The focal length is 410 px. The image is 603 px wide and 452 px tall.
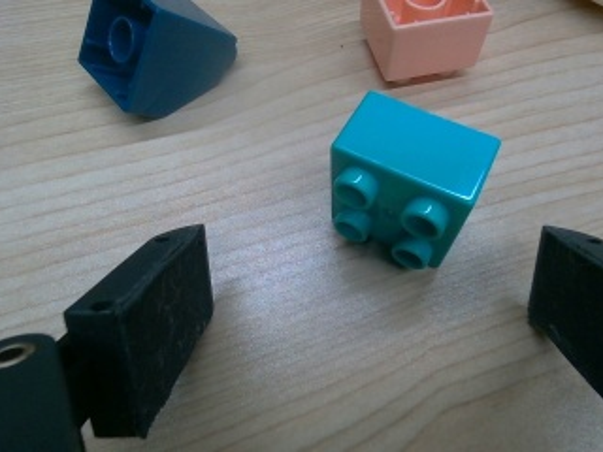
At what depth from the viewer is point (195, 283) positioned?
8.2cm

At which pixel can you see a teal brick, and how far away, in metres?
(413,179), 0.082 metres

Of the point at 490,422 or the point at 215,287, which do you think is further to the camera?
the point at 215,287

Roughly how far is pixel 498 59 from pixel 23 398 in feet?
0.52

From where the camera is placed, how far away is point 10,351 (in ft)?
0.19

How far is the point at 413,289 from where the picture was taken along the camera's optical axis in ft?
0.34

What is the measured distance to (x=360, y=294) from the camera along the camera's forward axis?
0.10 metres

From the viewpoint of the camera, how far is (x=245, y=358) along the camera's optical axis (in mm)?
98

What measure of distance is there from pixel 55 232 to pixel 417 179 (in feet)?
0.33

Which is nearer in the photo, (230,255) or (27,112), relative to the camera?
(230,255)

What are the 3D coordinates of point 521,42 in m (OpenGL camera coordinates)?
(0.081, 0.068, -0.144)

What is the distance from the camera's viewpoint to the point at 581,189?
114 mm

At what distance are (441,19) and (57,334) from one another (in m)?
0.13

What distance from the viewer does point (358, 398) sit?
92 millimetres

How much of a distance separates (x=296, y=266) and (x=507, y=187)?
0.07m

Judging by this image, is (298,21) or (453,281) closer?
(453,281)

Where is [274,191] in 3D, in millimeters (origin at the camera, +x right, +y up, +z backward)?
(-8, 10, -120)

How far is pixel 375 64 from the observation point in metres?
0.14
